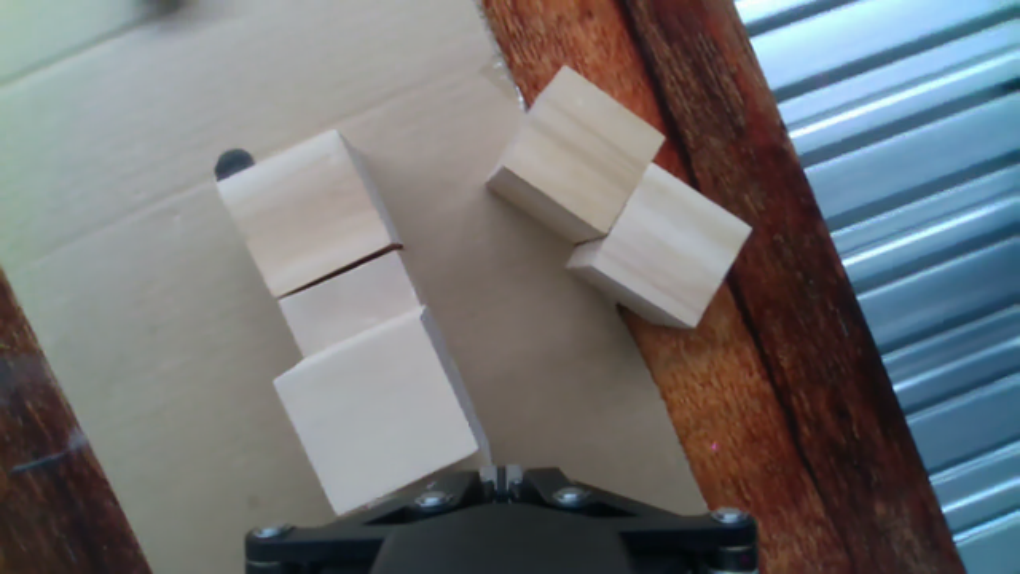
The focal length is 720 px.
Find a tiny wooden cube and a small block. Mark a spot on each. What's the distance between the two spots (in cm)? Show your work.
Tiny wooden cube: pixel (303, 201), depth ≈ 33.0 cm
Small block: pixel (660, 262), depth ≈ 34.8 cm
Gap in the image plane ≈ 17.0 cm
Depth gap = 34.8 − 33.0 = 1.8 cm
Total distance = √(gap in the image plane² + depth gap²) = √(17.0² + 1.8²) = 17.1 cm
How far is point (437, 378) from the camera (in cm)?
27.9
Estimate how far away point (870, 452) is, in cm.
42.5
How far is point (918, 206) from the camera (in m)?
0.423
